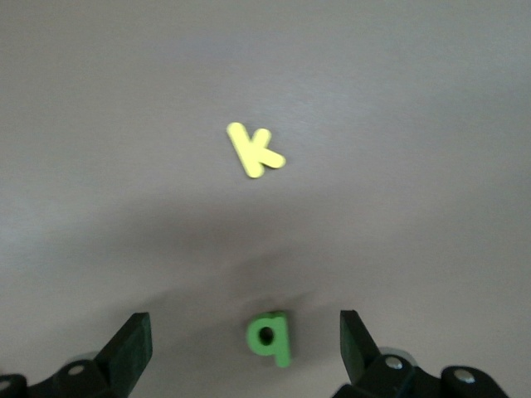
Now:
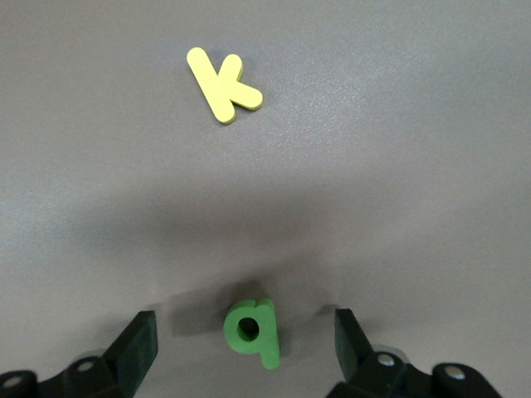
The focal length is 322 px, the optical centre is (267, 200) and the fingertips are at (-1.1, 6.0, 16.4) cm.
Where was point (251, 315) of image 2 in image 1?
[268, 325]
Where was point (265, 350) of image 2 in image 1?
[278, 352]
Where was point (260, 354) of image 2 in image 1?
[275, 355]
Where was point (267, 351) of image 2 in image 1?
[280, 353]
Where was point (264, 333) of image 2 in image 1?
[278, 338]
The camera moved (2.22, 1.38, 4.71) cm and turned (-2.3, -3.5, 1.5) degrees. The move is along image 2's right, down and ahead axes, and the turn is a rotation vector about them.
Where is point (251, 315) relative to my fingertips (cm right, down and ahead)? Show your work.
In image 1: (268, 325)
Lens distortion: small
With the camera's turn undone = (268, 325) rotated by (2.3, 3.5, -1.5) degrees = (291, 310)
Shift in x = 291 - 251 = 40 px
Pixels from centre = 291 - 267 = 24 px
Depth = (focal length × move right - pixels from centre × move ahead) / shift = (322 × 2.22 - 24 × 4.71) / 40 = (714.84 - 113.04) / 40 = 601.8 / 40 = 15.0 cm
Right of the camera = (x - centre x) × depth / focal length = (251 - 267) × 15.0 / 322 = -0.7 cm
Down from the camera = (y - centre y) × depth / focal length = (315 - 200) × 15.0 / 322 = 5.4 cm
Offset = (right, down, depth) - fingertips = (-0.7, 5.4, 15.0) - (-1.1, 6.0, 16.4) = (0.4, -0.6, -1.4) cm
Between the fingers? yes
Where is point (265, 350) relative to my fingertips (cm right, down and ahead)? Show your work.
In image 1: (278, 352)
Lens distortion: small
With the camera's turn undone = (278, 352) rotated by (2.3, 3.5, -1.5) degrees = (301, 337)
Shift in x = 301 - 265 = 36 px
Pixels from centre = 301 - 267 = 34 px
Depth = (focal length × move right - pixels from centre × move ahead) / shift = (322 × 2.22 - 34 × 4.71) / 36 = (714.84 - 160.14) / 36 = 554.7 / 36 = 15.4 cm
Right of the camera = (x - centre x) × depth / focal length = (265 - 267) × 15.4 / 322 = -0.1 cm
Down from the camera = (y - centre y) × depth / focal length = (350 - 200) × 15.4 / 322 = 7.2 cm
Offset = (right, down, depth) - fingertips = (-0.1, 7.2, 15.4) - (-1.1, 6.0, 16.4) = (1.0, 1.2, -1.0) cm
Between the fingers? maybe
